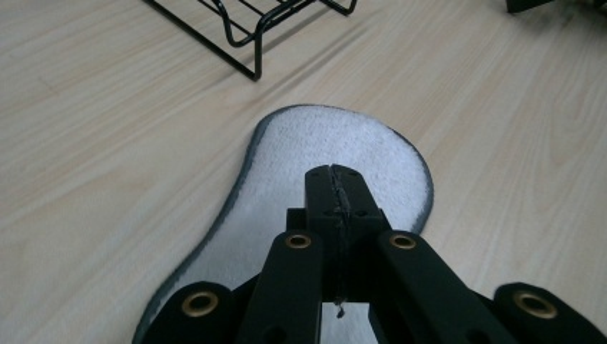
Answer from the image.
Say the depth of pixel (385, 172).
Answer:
0.168 metres.
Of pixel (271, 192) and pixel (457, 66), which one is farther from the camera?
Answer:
Probably pixel (457, 66).
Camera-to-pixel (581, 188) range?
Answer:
Looks like 0.195 metres.
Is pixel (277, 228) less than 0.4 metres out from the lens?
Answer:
Yes.
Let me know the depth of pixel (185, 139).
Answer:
Around 0.169 metres.
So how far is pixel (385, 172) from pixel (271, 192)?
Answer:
Just about 0.062 metres.
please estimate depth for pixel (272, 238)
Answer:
About 0.150 metres.
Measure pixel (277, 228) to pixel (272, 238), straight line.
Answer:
Roughly 0.005 metres.
